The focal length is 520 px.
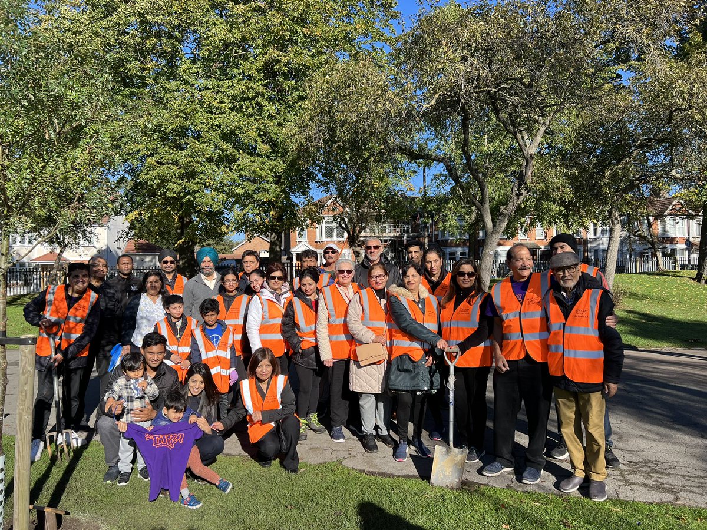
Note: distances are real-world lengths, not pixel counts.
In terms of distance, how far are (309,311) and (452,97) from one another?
27.9 feet

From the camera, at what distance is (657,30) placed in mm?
11789

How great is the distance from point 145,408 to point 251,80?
1515cm

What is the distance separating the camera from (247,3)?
732 inches

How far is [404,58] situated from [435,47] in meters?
1.07

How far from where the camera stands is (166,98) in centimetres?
1719

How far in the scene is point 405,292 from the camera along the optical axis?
16.8 feet

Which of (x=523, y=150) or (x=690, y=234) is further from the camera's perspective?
(x=690, y=234)

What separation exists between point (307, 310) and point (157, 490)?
2.36m

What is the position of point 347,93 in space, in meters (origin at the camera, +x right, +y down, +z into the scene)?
(-0.14, -4.43, 13.58)

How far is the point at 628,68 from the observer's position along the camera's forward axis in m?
16.9

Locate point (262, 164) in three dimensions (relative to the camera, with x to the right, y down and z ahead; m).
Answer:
(-2.94, -3.24, 16.95)

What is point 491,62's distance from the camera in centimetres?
1206

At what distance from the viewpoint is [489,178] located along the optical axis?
24672 mm

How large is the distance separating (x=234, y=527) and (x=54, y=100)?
4326 mm

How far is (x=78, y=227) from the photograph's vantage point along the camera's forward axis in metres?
17.7

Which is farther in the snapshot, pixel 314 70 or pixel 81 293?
pixel 314 70

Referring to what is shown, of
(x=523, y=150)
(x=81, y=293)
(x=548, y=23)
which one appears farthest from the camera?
(x=523, y=150)

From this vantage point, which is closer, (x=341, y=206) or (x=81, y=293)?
(x=81, y=293)

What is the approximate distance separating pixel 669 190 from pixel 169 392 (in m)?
17.0

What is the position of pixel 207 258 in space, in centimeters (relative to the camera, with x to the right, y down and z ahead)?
(-182, -8, 654)

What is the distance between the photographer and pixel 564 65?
466 inches

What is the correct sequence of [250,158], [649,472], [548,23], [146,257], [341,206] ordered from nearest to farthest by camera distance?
[649,472] → [548,23] → [250,158] → [341,206] → [146,257]
